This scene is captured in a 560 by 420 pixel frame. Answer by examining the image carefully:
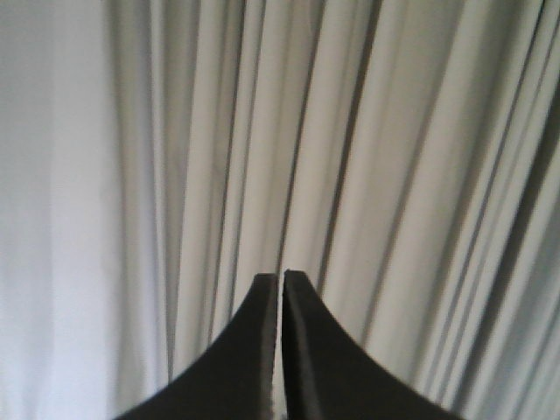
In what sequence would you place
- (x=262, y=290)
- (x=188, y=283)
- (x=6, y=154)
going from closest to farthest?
(x=262, y=290) < (x=6, y=154) < (x=188, y=283)

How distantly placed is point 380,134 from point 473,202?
255 millimetres

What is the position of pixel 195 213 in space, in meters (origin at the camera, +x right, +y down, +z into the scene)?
(-0.191, 0.038, 0.956)

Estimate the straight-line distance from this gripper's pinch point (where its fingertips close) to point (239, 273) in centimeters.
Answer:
92.2

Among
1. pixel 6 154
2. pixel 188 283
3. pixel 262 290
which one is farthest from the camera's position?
pixel 188 283

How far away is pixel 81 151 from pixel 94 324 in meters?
0.396

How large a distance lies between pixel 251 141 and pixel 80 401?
715 millimetres

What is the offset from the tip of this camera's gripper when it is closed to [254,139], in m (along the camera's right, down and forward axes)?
(-0.059, -0.149, 0.791)

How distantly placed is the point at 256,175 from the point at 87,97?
0.364 m

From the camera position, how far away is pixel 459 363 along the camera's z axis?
113.3 centimetres

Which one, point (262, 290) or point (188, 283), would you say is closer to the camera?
point (262, 290)

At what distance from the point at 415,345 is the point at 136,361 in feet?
2.319

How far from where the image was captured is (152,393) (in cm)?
117.0

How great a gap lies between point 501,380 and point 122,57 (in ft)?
4.013

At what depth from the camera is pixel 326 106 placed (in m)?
0.918

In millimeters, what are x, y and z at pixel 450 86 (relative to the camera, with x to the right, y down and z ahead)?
(336, -220, 877)

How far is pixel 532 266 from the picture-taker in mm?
1049

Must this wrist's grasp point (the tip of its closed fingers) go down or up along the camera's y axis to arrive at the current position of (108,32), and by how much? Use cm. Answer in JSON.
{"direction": "up", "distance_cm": 33.3}

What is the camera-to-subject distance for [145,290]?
101.5 centimetres

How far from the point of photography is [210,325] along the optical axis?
108.6 cm

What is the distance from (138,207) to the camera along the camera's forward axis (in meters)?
0.942

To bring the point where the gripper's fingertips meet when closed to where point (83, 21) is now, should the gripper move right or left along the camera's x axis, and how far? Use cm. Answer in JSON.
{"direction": "left", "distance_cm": 36.7}

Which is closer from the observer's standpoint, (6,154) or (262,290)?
(262,290)

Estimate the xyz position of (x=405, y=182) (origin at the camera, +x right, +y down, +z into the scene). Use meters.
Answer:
(0.280, -0.031, 0.988)

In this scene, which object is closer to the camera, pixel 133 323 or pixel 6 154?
pixel 6 154

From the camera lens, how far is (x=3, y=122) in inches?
33.08

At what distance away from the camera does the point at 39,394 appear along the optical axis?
99.0 cm
